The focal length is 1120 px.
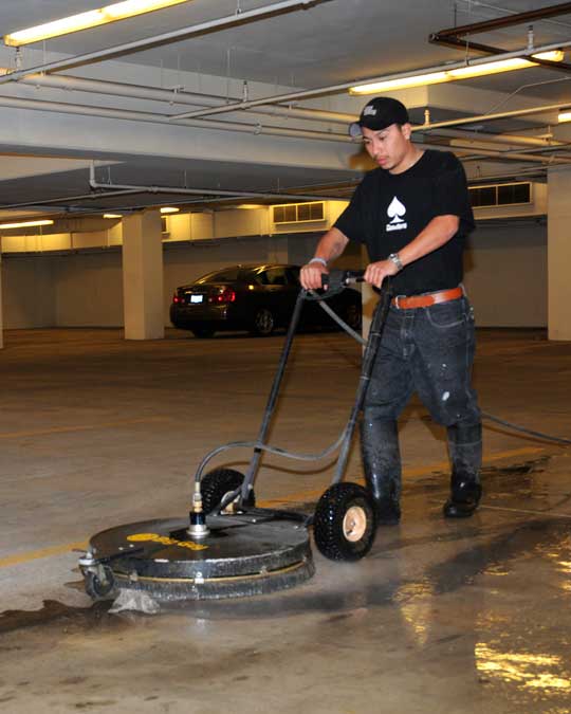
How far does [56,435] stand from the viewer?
8492 millimetres

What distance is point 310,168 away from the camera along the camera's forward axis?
1484cm

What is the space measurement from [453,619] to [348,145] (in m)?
12.1

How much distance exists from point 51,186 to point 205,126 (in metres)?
4.63

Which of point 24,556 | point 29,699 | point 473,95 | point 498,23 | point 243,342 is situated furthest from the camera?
point 243,342

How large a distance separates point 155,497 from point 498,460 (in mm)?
2283

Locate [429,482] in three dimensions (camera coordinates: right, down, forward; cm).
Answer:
(81, 70, 623)

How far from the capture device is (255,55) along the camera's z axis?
1117cm

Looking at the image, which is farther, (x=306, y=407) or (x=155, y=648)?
(x=306, y=407)

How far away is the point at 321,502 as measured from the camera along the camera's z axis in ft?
14.1

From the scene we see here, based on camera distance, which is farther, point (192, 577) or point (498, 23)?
point (498, 23)

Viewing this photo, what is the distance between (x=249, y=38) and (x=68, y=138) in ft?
8.75

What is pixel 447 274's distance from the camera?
4902 millimetres

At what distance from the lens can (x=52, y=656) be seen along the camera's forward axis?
11.0 ft

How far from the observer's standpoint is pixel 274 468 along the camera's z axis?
6797mm

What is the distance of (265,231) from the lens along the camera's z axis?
25578 millimetres

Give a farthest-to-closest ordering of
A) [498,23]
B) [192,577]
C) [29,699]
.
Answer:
1. [498,23]
2. [192,577]
3. [29,699]

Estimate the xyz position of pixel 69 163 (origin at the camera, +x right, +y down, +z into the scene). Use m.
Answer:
(-2.71, -2.43, 13.98)

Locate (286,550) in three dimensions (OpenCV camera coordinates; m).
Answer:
(0.00, 0.70, 4.02)

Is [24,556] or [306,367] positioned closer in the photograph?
[24,556]

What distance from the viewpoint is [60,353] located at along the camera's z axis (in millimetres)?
19172

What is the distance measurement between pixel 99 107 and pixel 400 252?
759cm

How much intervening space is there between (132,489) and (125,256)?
17.8m
